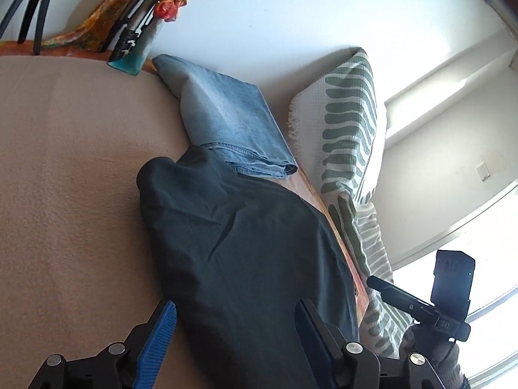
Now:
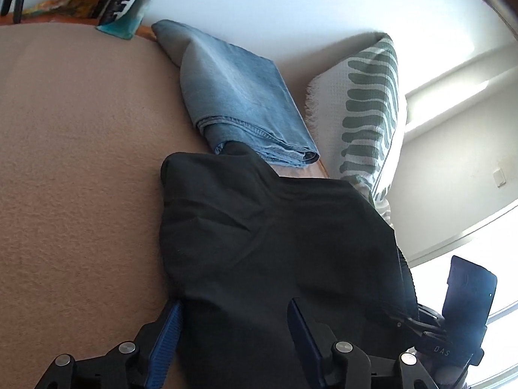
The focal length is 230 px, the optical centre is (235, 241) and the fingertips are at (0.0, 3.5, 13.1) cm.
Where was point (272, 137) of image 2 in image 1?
[256, 155]
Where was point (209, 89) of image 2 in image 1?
[205, 121]
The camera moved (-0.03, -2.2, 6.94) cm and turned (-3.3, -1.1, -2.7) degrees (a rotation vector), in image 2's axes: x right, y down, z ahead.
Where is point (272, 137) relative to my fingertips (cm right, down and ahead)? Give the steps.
In image 1: (256, 155)
Lens distortion: small
Without the rotation = (256, 155) rotated by (3.3, 1.1, 2.7) degrees = (265, 141)
Disparity in x = 265 − 272 = -7 px, too small to triangulate
Depth ≈ 26.8 cm
Right of the camera ≈ 4.6 cm
Down from the camera ≈ -13.1 cm
Offset = (right, down, depth) − fingertips = (4.6, -13.1, 26.8) − (0.0, 3.5, 13.1) = (4.6, -16.6, 13.7) cm
Is that point where the fingertips would close? no
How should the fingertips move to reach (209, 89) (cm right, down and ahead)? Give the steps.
In image 1: (205, 121)
Lens distortion: too large to triangulate
Depth ≈ 20.0 cm
Right of the camera ≈ -2.7 cm
Down from the camera ≈ -15.8 cm
Offset = (right, down, depth) − fingertips = (-2.7, -15.8, 20.0) − (0.0, 3.5, 13.1) = (-2.7, -19.3, 6.9) cm
Is that point where the fingertips would close? no
